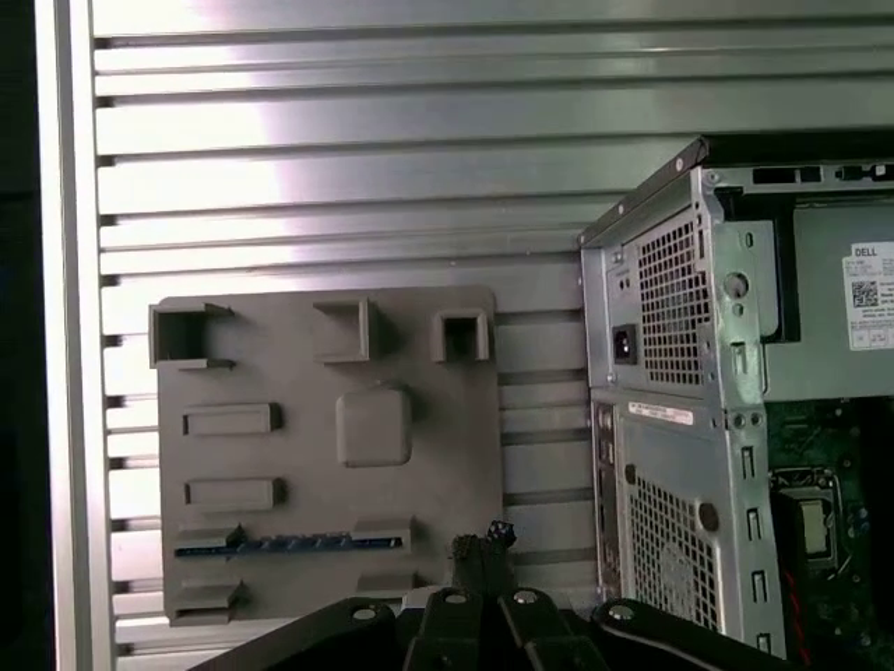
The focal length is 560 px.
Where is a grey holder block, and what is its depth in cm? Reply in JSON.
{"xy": [178, 322], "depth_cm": 33.9}
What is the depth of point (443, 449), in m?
0.357
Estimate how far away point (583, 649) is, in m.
0.092
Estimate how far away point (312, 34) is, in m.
0.371
